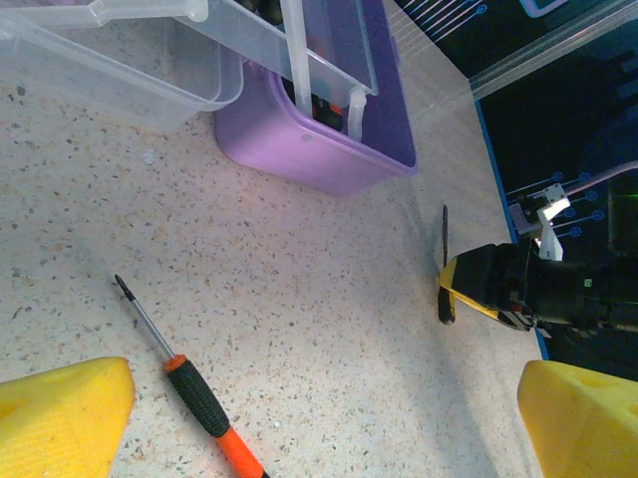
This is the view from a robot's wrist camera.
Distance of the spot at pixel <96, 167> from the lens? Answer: Around 19.9cm.
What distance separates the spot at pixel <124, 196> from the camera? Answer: Estimated at 20.5cm.
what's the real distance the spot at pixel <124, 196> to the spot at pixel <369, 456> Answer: I get 24.0cm.
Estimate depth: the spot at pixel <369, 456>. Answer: Close to 27.9cm.
